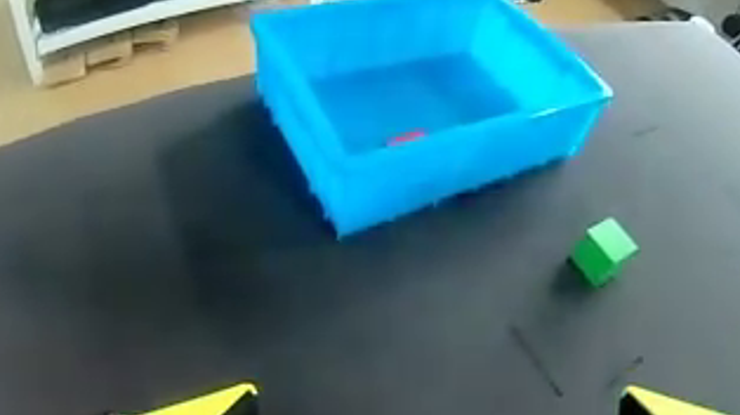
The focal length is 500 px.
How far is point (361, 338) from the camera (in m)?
0.269
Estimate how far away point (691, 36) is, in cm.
68.0
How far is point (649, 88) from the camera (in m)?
0.522
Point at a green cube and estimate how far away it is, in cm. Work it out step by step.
Position in the image: (602, 248)
Opposite edges: (579, 275), (624, 230)
Apparent size = √((624 - 579)² + (275 - 230)²) = 64 px
Real size ≈ 4.3 cm
Depth = focal length × real size / apparent size = 500 × 4.3 / 64 = 33.6 cm
